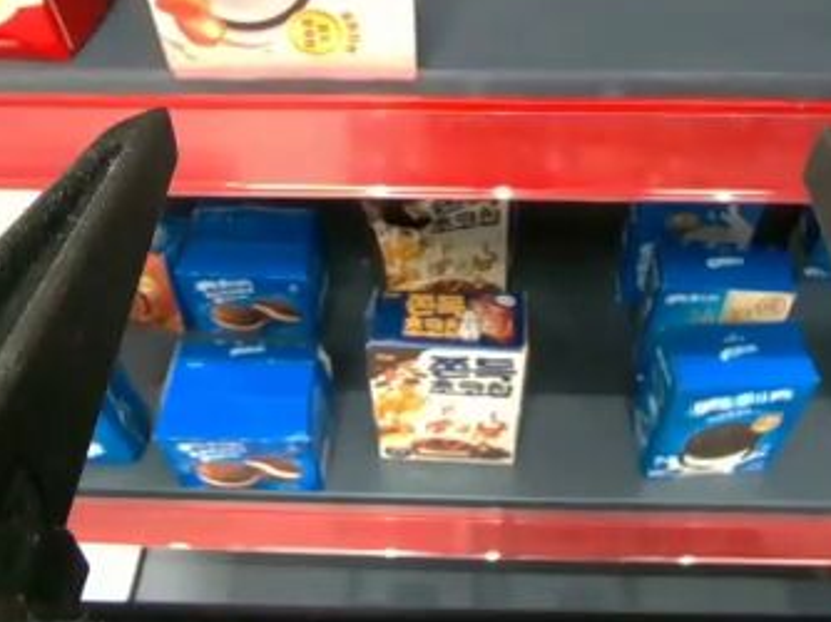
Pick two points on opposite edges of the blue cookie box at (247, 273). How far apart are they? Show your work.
Physical span ~ 11.7 cm
Opposite edges: (172, 273), (324, 273)
Span in pixels = 324 - 172 = 152 px
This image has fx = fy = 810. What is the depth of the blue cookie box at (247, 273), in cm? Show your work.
Depth = focal length * physical span / span in pixels = 810 * 11.7 / 152 = 62.3 cm
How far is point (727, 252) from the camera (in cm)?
57.8
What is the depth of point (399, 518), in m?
0.605
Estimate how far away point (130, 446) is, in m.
0.599
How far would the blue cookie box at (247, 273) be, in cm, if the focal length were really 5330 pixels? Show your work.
Depth = focal length * physical span / span in pixels = 5330 * 11.7 / 152 = 410.3 cm
